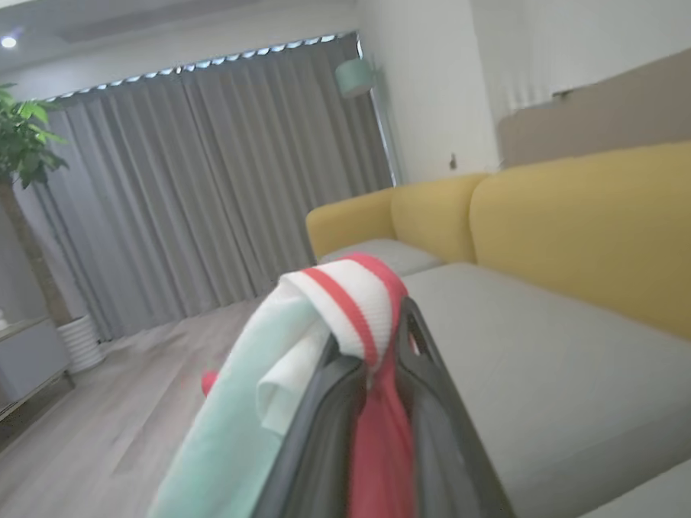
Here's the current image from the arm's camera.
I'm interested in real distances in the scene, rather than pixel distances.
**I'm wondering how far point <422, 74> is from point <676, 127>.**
approximately 1.64m

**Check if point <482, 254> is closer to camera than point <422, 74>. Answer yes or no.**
yes

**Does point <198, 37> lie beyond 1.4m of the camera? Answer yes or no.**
yes

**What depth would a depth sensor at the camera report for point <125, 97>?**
approximately 3.18m

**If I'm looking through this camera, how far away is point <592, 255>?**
approximately 0.89m

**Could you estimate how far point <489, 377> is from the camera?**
approximately 0.68m

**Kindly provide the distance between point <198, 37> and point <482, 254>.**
approximately 2.92m

